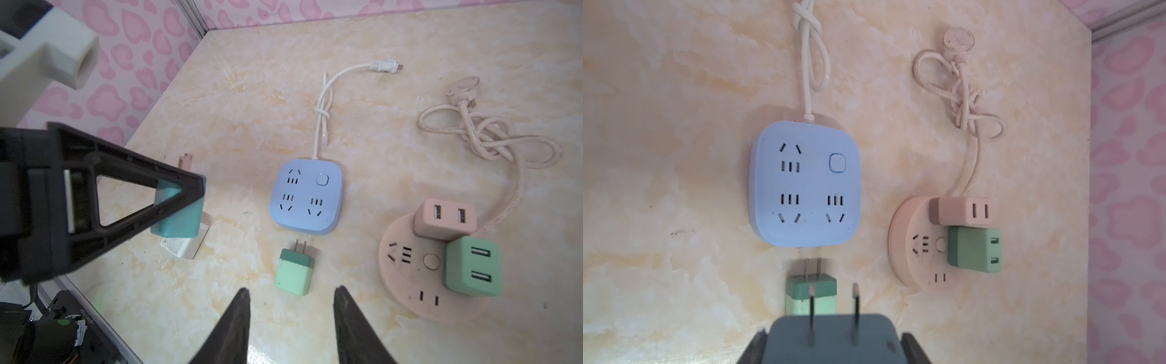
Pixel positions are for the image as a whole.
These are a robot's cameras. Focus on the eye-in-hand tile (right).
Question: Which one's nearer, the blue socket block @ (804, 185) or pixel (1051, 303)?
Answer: Closer: the blue socket block @ (804, 185)

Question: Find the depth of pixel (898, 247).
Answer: It's roughly 29.6 cm from the lens.

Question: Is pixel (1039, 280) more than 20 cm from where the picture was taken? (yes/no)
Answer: yes

